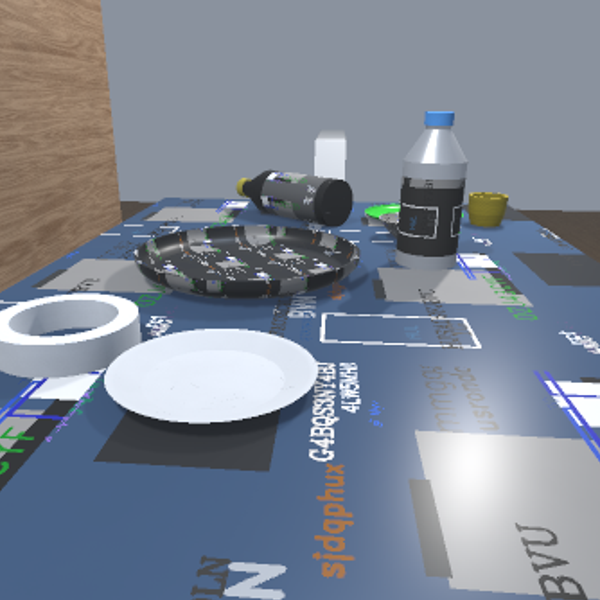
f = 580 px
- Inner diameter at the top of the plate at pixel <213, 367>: 0.131 metres
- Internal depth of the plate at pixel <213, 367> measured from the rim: 0.008 metres
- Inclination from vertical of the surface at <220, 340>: 68 degrees
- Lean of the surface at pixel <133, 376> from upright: 68 degrees
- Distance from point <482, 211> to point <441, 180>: 0.268 metres
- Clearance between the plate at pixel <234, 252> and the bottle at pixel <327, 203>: 0.111 metres
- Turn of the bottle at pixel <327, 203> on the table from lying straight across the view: 46 degrees
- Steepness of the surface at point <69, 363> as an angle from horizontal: 90 degrees
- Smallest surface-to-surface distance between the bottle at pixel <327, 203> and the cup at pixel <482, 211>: 0.171 metres
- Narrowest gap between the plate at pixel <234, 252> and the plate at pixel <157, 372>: 0.070 metres
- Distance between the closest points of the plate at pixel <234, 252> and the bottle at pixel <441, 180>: 0.054 metres
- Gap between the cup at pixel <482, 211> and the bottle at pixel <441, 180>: 0.195 metres
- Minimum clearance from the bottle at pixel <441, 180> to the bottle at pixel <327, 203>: 0.164 metres
